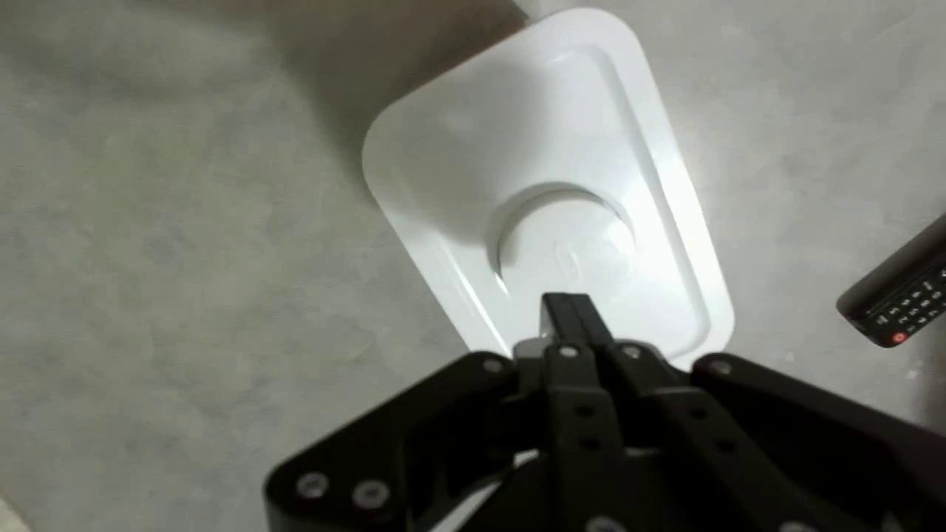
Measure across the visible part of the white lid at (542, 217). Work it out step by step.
True size ≈ 11.0 cm
Endpoints: (414, 264), (684, 166)
Size in pixels = √((684 - 414)² + (264 - 166)²) = 287 px
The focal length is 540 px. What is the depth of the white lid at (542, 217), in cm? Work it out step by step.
Depth = focal length × true size / size in pixels = 540 × 11.0 / 287 = 20.7 cm
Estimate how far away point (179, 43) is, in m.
0.33
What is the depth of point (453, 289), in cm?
22.4
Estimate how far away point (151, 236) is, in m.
0.39
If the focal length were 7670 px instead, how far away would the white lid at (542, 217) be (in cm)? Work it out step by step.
Depth = focal length × true size / size in pixels = 7670 × 11.0 / 287 = 294.0 cm
